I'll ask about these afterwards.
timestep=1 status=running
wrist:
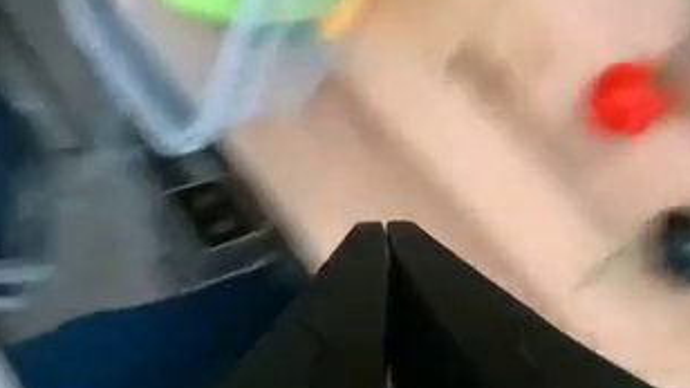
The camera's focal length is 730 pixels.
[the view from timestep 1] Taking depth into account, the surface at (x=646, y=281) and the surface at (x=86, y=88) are 207.5 cm apart.
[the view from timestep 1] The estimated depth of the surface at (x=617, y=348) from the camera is 27.0 cm.
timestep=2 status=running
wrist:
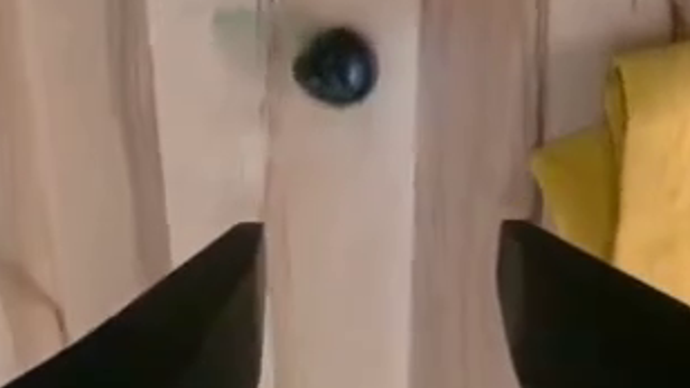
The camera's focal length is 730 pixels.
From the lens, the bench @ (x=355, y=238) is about 26.2 cm away.
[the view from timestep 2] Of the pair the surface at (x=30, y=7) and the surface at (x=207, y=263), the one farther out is the surface at (x=30, y=7).
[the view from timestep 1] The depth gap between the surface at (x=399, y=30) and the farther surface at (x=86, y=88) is 180.7 cm.
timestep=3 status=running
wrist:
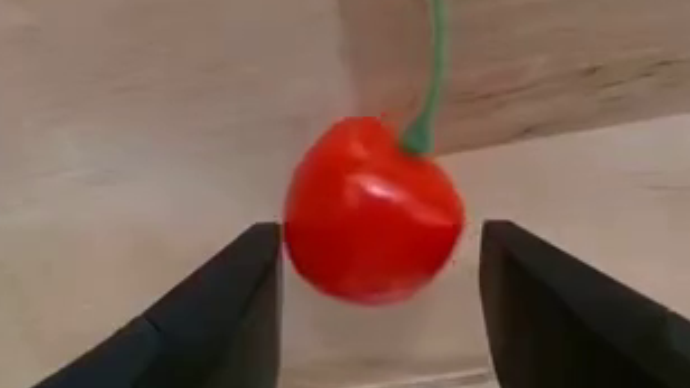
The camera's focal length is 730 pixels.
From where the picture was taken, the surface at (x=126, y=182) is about 11.2 cm away.
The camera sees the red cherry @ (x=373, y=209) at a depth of 10.0 cm.
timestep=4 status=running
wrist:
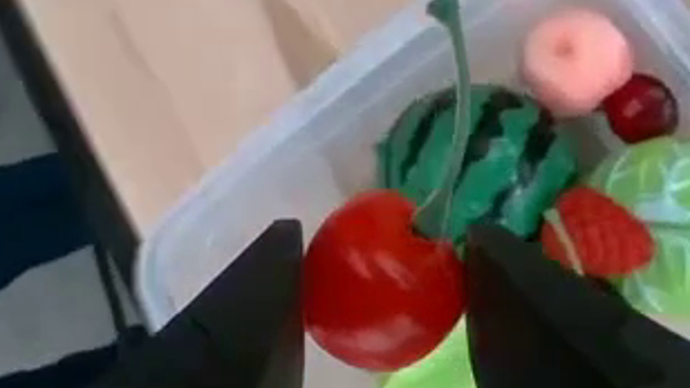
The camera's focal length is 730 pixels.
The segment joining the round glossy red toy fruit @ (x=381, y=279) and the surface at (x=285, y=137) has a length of 10.8 cm.
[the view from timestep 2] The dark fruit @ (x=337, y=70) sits 21.7 cm from the camera.
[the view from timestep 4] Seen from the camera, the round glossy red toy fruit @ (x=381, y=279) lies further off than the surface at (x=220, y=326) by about 2.5 cm.
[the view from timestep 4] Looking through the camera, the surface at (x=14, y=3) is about 35.8 cm away.
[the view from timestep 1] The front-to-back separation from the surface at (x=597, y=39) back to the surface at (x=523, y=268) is 4.4 cm.
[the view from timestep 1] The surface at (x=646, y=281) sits 25.5 cm from the camera.
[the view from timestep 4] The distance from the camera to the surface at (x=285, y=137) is 20.0 cm.
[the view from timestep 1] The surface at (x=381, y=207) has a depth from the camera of 33.6 cm.
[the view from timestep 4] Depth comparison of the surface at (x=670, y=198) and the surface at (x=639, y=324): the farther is the surface at (x=670, y=198).
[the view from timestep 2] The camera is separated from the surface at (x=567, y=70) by 23.2 cm.
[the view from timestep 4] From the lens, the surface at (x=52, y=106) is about 35.4 cm away.
